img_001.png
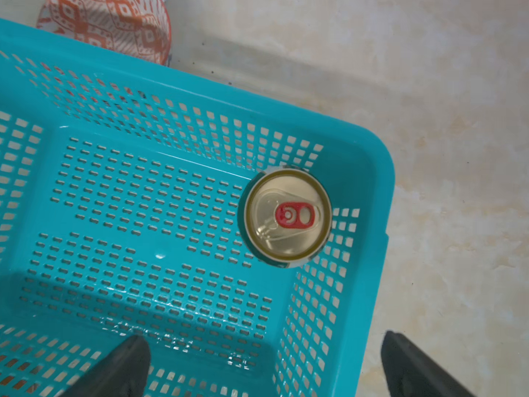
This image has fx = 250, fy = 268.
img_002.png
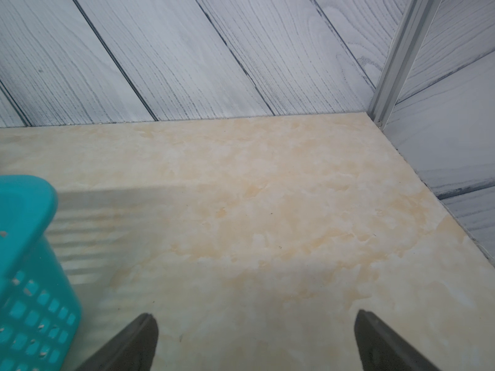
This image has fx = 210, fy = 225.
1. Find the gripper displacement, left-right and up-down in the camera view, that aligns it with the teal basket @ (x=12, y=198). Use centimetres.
13.8 cm left / 3.5 cm up.
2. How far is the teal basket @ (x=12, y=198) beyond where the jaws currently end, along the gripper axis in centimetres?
3.9 cm.
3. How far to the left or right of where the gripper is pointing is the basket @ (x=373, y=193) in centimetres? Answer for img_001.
7.3 cm right.
